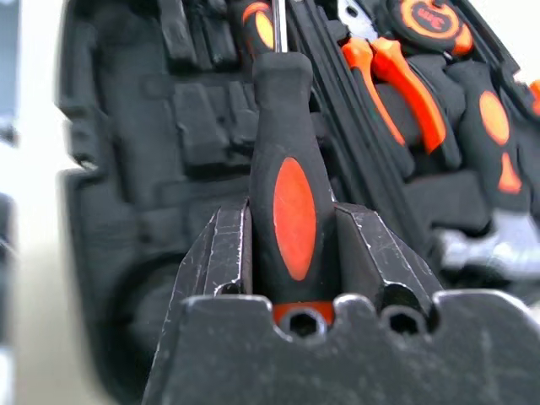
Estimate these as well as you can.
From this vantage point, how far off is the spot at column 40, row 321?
14.4 cm

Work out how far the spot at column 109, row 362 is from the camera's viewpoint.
12.6 cm

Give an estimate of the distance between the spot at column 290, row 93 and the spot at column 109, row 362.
11.8 cm

